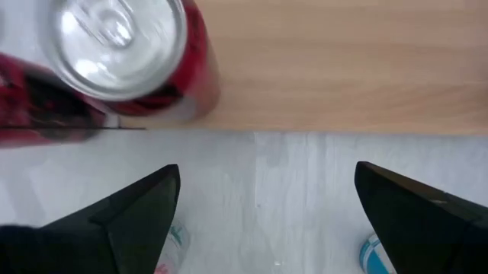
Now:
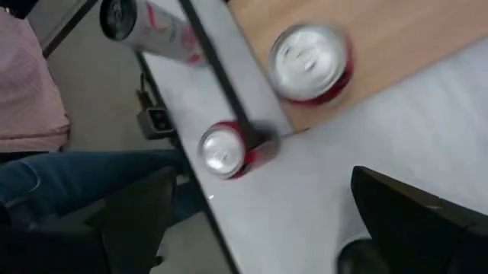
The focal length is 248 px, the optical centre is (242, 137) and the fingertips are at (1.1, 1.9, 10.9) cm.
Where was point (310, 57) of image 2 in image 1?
[126, 28]
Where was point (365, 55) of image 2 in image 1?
[242, 86]
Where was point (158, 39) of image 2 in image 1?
out of view
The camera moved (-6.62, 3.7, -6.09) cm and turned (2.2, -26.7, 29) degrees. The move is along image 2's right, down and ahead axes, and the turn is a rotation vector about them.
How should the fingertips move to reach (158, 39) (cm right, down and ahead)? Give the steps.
Match in image 1: out of view, so can't triangulate
Depth ≈ 28.3 cm
Right of the camera = (x - centre x) · depth / focal length = (158 - 242) · 28.3 / 248 = -9.6 cm
Down from the camera = (y - centre y) · depth / focal length = (39 - 137) · 28.3 / 248 = -11.2 cm
Offset = (right, down, depth) - fingertips = (-9.6, -11.2, 28.3) - (1.1, 1.9, 10.9) = (-10.7, -13.1, 17.4) cm
Would the fingertips close on that exact spot? no
